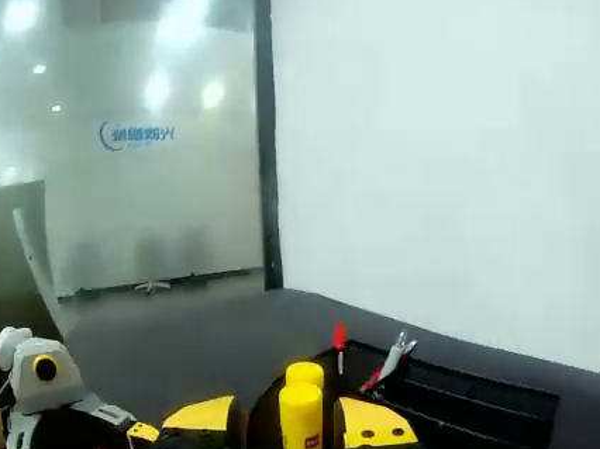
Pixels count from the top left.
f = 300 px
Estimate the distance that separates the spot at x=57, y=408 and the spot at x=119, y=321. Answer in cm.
around 56.2 cm
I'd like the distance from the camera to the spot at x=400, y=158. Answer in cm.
around 59.5 cm
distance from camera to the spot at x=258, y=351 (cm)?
around 49.6 cm
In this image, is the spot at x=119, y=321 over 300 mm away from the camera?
yes
